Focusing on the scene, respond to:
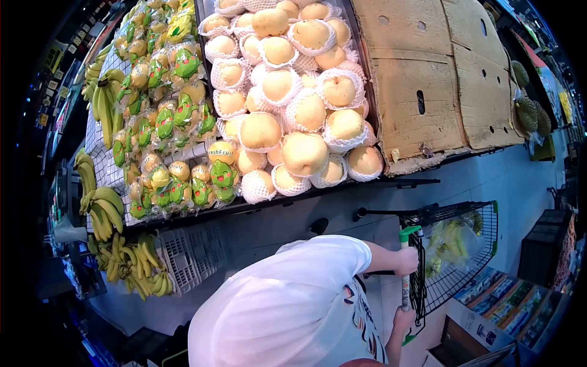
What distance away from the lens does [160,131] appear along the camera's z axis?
370 mm

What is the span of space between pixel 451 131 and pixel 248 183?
72.0 centimetres

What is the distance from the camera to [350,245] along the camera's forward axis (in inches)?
12.76

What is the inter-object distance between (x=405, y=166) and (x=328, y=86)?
0.316 meters

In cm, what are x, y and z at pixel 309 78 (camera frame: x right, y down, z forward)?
(1.1, -25.8, 40.6)

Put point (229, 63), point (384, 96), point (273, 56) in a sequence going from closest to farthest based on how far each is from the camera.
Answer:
1. point (273, 56)
2. point (229, 63)
3. point (384, 96)

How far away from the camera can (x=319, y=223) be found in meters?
1.462

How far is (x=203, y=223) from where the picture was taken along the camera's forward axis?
1321 mm

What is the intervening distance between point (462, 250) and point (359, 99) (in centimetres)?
105.0

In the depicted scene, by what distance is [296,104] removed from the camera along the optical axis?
37.2 cm

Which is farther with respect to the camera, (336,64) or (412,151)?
(412,151)

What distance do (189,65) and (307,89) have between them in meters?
0.280

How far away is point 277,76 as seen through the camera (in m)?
0.353

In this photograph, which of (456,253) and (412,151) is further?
(456,253)

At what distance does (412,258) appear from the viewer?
0.486 metres

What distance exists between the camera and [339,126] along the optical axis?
38.1 centimetres

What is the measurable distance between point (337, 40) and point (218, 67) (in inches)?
11.56

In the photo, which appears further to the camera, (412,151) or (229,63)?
(412,151)

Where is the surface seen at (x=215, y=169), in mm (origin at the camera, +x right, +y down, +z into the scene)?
(-219, -38, 425)

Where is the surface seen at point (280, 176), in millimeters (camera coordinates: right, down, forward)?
(-59, -21, 467)

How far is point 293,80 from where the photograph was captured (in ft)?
1.176

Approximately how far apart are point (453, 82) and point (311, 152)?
2.135 ft

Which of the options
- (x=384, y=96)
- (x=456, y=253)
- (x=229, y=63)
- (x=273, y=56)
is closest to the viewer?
(x=273, y=56)
